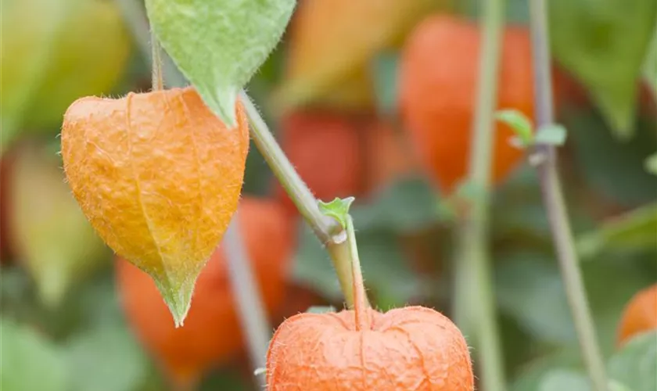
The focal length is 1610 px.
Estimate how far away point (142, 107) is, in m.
0.368
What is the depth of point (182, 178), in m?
0.364
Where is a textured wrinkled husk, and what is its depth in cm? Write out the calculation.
Pixel: (156, 181)
Endpoints: (118, 99), (184, 317)
Span in pixels = sqrt((184 - 118)^2 + (317 - 99)^2) = 228 px
Real span ≈ 5.2 cm
Depth = focal length * real span / span in pixels = 1610 * 5.2 / 228 = 36.7 cm
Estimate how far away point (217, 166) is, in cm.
36.8
